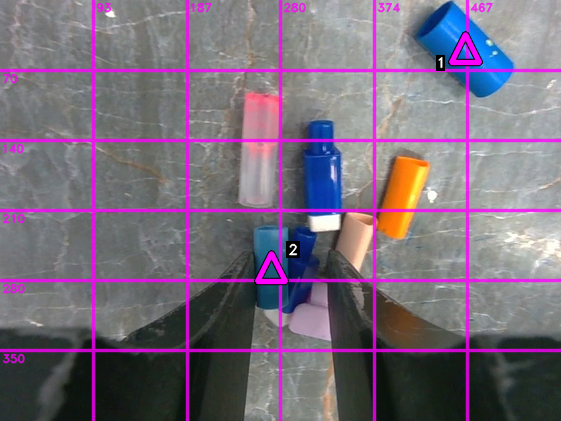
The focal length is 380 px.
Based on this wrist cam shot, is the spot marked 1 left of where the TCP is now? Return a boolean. False
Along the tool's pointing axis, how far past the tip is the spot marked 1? Something like 34 mm.
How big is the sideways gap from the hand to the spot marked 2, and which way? 7 mm left, roughly.
